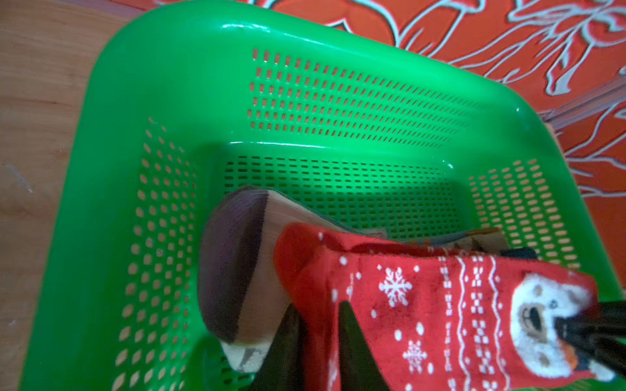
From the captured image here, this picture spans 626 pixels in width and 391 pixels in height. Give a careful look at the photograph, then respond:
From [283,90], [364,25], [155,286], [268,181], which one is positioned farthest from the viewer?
[364,25]

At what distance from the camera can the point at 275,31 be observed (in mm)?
134

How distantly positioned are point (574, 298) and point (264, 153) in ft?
0.864

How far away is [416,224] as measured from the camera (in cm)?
24.7

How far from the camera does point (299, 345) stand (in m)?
0.077

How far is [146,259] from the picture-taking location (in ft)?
0.381

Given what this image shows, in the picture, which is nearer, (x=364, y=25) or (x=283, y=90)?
(x=283, y=90)

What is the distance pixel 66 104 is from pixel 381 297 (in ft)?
0.832

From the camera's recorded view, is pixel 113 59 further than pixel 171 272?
No

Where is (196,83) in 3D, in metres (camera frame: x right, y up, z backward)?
(-0.077, 0.064, -0.141)

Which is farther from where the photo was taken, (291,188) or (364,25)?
(364,25)

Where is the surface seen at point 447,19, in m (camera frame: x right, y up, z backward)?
(0.166, 0.202, -0.277)

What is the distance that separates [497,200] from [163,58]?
1.071 ft

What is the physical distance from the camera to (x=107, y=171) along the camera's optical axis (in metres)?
0.095

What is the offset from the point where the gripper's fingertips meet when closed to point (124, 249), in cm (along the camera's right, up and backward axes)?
(-8.9, 2.4, -0.7)

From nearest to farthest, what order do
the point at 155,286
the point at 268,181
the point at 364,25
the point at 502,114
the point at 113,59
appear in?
the point at 113,59 → the point at 155,286 → the point at 268,181 → the point at 502,114 → the point at 364,25

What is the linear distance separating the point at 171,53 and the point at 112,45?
0.087ft

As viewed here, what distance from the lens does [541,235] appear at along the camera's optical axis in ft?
0.703

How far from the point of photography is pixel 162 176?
129mm

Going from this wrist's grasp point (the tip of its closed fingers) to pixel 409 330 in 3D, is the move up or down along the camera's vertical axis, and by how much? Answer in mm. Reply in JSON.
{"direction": "down", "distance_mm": 22}

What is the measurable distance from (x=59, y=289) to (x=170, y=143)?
0.281 ft

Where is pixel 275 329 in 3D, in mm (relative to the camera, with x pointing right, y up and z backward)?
(-24, -76, -127)

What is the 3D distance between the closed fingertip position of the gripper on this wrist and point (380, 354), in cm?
4.5

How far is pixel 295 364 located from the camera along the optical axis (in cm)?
7.1

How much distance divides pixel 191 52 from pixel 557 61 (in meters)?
0.541

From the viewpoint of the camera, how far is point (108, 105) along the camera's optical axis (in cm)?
9.7

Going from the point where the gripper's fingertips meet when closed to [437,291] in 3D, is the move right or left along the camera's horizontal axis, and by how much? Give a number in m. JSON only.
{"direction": "right", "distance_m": 0.075}
